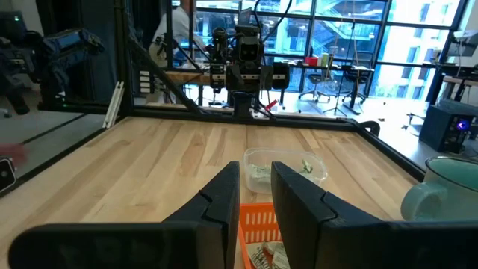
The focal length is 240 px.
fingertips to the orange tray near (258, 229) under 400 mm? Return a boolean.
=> true
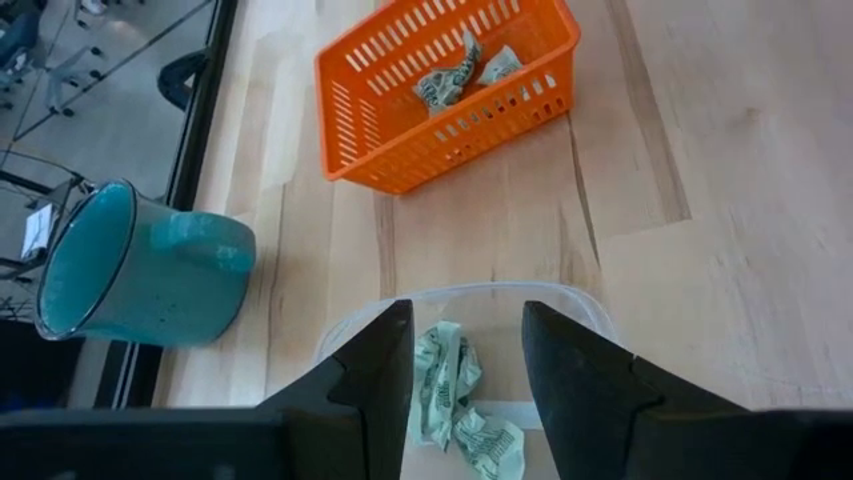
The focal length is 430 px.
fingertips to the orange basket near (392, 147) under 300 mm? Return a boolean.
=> true
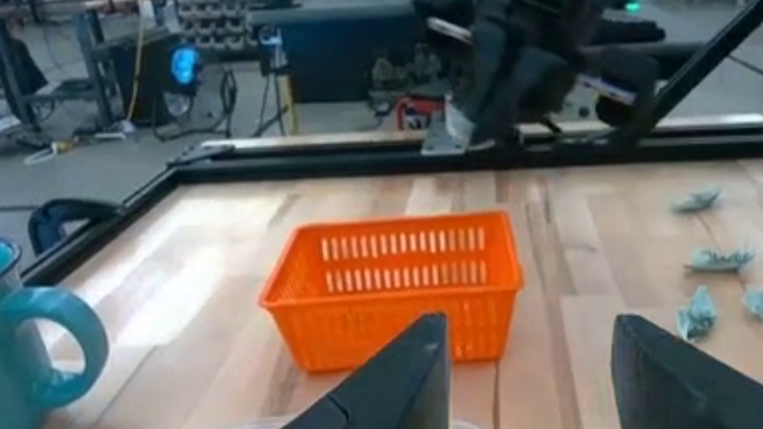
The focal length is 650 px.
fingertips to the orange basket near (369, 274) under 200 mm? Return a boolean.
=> false
